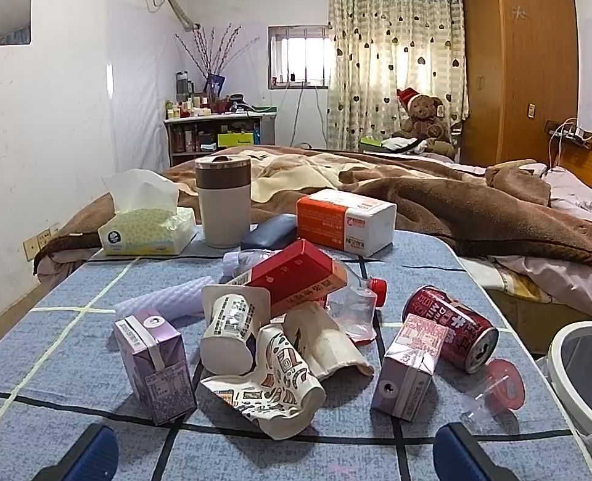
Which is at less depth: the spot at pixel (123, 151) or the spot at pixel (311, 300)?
The spot at pixel (311, 300)
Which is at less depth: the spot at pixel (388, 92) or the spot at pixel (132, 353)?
The spot at pixel (132, 353)
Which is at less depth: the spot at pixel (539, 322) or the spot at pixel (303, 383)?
The spot at pixel (303, 383)
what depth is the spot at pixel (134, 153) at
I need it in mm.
Around 2169 millimetres
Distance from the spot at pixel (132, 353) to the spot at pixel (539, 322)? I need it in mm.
Around 846 millimetres
